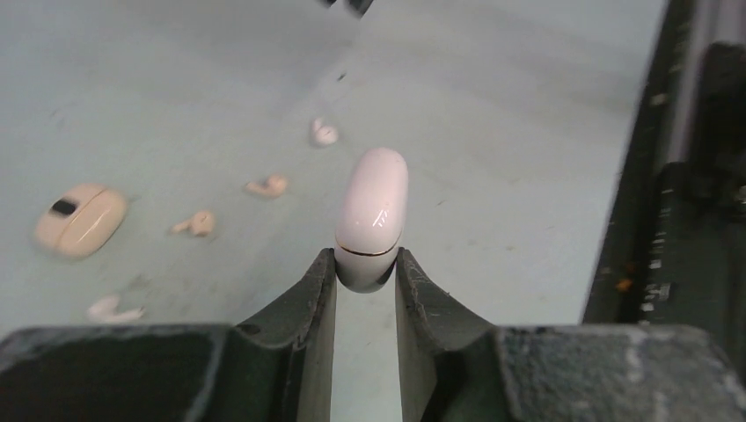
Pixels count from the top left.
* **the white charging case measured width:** 2.1 cm
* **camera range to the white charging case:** 12.5 cm
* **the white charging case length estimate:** 5.3 cm
